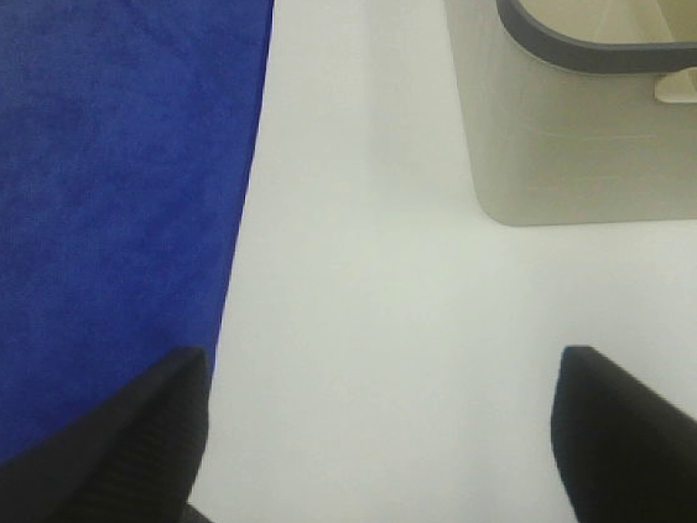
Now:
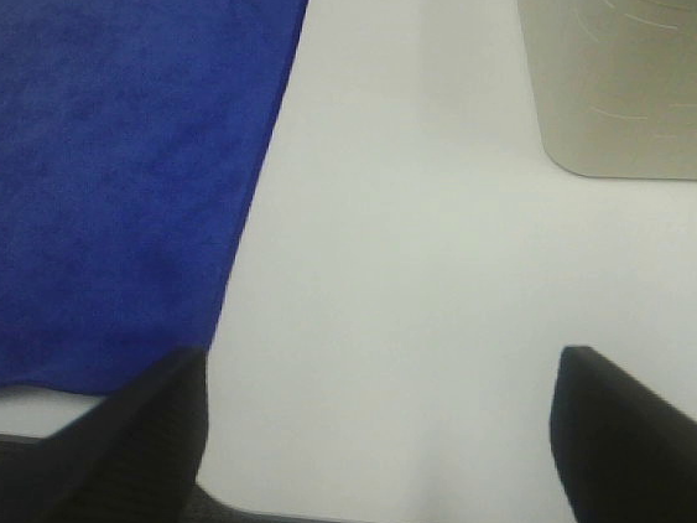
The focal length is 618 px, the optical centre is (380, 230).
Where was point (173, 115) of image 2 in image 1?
[156, 194]
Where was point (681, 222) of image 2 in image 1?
[591, 262]
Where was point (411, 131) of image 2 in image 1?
[363, 193]
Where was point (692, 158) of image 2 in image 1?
[597, 209]
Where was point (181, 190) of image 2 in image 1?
[170, 265]
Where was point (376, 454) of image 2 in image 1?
[347, 484]
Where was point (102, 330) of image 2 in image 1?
hidden
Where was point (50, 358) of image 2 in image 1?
hidden
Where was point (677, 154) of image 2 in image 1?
[584, 207]
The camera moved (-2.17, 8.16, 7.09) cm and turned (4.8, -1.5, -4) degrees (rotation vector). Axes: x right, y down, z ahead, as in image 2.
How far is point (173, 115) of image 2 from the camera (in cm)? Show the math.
In image 1: (156, 194)
Lens distortion: small
Without the rotation = (156, 194) rotated by (-4.8, 1.5, 4) degrees = (176, 231)
Parallax in y = 231 - 115 = 116 px
Pixels from centre = 231 - 230 = 1 px
Depth = (focal length * move down - pixels from centre * move ahead) / parallax = (618 * 8.16 - 1 * 7.09) / 116 = (5042.88 - 7.09) / 116 = 5035.79 / 116 = 43.4 cm
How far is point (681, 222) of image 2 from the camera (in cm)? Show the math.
In image 1: (591, 262)
Lens distortion: small
Without the rotation = (591, 262) rotated by (-4.8, 1.5, 4) degrees = (607, 330)
Parallax in y = 330 - 222 = 108 px
Pixels from centre = 330 - 230 = 100 px
Depth = (focal length * move down - pixels from centre * move ahead) / parallax = (618 * 8.16 - 100 * 7.09) / 108 = (5042.88 - 709) / 108 = 4333.88 / 108 = 40.1 cm
